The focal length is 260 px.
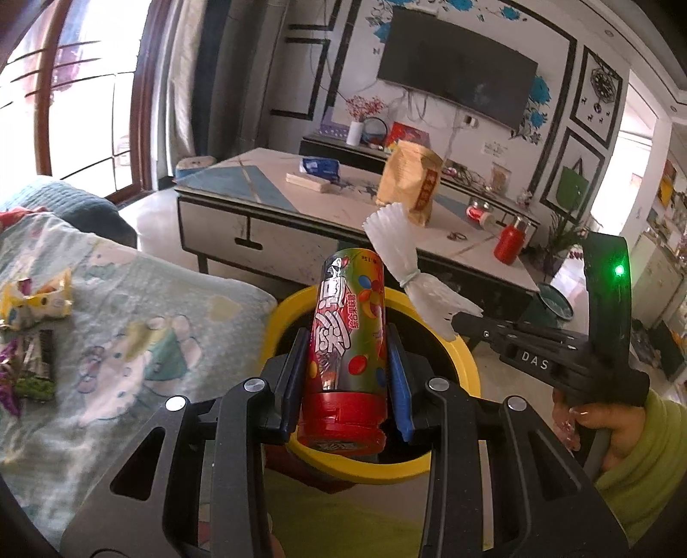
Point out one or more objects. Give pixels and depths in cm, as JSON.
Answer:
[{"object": "red candy tube", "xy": [348, 343], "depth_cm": 9.7}, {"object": "brown paper bag", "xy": [411, 184], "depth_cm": 79.1}, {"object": "red bottle", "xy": [508, 244], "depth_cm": 78.7}, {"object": "bed", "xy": [142, 317], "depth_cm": 18.7}, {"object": "low coffee table", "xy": [275, 201], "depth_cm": 77.2}, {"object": "yellow-rimmed trash bin", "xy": [467, 365], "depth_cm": 30.7}]

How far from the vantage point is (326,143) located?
179.0 centimetres

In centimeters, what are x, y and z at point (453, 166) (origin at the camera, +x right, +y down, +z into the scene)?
(90.9, -89.6, 194.8)

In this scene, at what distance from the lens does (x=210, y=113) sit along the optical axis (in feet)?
5.392

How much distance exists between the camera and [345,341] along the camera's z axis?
97 millimetres

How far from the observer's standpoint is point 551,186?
1.773 m

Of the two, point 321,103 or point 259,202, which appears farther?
point 321,103

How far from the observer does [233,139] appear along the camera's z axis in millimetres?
1928

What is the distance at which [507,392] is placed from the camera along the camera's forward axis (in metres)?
0.919

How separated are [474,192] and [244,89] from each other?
1.995 m

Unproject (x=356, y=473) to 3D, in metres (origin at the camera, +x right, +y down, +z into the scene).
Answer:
(0.011, 0.170, 0.178)

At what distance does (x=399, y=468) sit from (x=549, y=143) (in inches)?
102.92

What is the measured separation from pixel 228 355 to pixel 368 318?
142 millimetres

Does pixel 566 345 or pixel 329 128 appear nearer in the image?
pixel 566 345

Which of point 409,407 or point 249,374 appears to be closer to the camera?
point 409,407

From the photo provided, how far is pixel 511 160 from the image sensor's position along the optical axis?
1.805 meters

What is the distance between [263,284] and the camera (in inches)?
40.49

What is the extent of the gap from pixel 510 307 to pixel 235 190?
102.0 centimetres
